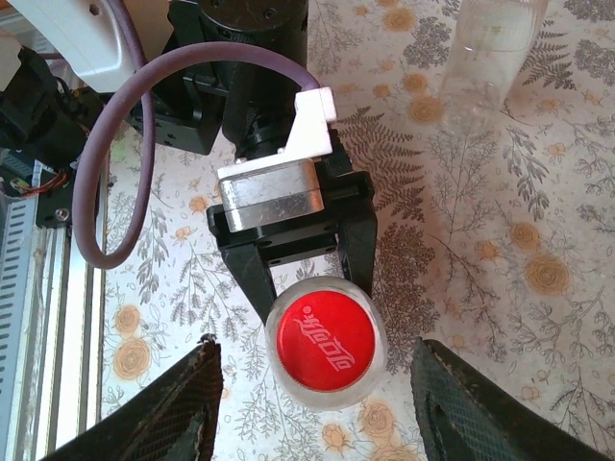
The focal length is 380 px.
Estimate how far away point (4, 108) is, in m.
0.340
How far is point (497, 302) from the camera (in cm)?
34.0
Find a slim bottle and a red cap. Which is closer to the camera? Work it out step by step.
Slim bottle: at (496, 31), depth: about 28.8 cm
Red cap: at (325, 331), depth: about 11.3 cm
Depths: 11.3 < 28.8
Answer: red cap
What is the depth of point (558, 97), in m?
0.406
